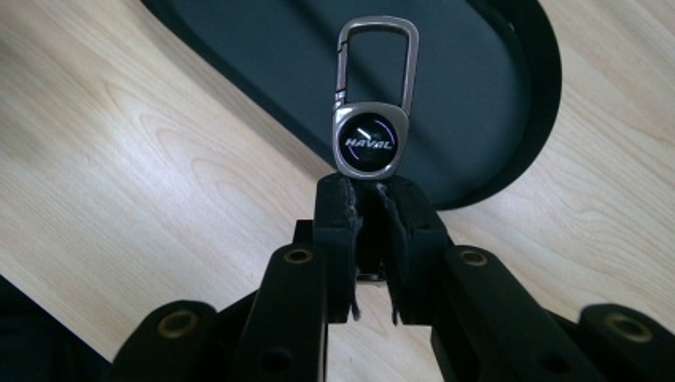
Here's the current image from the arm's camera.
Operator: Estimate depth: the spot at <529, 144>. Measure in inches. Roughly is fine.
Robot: The depth is 9 in.
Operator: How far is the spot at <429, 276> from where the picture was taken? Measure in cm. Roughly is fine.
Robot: 8 cm or so.
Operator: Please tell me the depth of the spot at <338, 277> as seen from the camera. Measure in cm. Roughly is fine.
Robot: About 8 cm from the camera.
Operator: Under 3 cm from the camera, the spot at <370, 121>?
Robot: nope
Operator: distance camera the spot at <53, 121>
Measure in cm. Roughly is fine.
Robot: Close to 22 cm.
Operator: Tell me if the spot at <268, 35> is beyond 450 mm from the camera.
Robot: nope
